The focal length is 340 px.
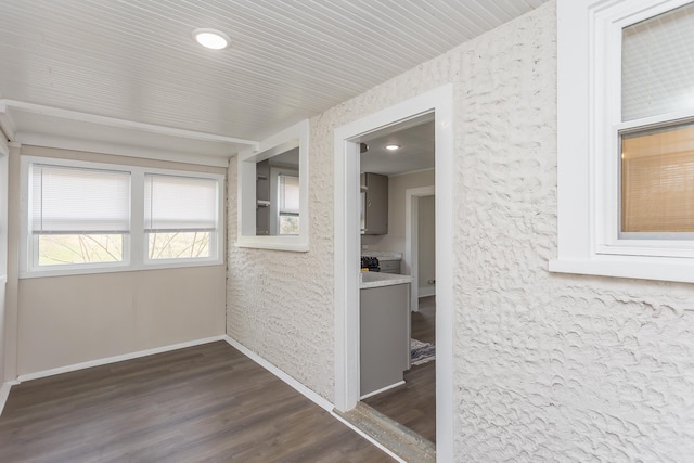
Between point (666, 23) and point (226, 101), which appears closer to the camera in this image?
point (666, 23)

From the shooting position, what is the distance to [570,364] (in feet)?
4.52

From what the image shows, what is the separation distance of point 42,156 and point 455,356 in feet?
13.4

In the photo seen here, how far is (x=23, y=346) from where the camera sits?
324 centimetres

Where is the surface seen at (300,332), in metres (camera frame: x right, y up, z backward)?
(-0.40, -0.88, -3.00)

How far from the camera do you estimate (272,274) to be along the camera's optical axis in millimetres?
3426

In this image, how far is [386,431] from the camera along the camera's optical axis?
90.7 inches

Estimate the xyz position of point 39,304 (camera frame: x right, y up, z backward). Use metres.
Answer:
(-2.99, -0.71, -3.32)

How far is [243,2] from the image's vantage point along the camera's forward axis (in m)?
1.42

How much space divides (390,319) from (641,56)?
2.34 m

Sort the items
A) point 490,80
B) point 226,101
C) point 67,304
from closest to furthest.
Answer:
point 490,80 < point 226,101 < point 67,304

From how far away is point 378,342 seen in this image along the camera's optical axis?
2.90 metres

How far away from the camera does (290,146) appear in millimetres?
3320

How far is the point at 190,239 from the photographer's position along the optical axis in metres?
4.26

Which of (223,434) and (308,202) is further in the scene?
(308,202)

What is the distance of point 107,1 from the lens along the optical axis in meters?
1.40

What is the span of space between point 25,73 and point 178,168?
6.90 feet

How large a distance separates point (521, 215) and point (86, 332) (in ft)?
13.7

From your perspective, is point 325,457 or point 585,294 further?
point 325,457

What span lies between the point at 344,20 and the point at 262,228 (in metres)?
3.17

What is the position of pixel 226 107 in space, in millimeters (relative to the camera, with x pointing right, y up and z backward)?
(-934, 955, -2641)

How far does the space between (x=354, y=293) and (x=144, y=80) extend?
6.45 feet

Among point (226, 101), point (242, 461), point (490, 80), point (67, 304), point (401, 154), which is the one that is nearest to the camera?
point (490, 80)
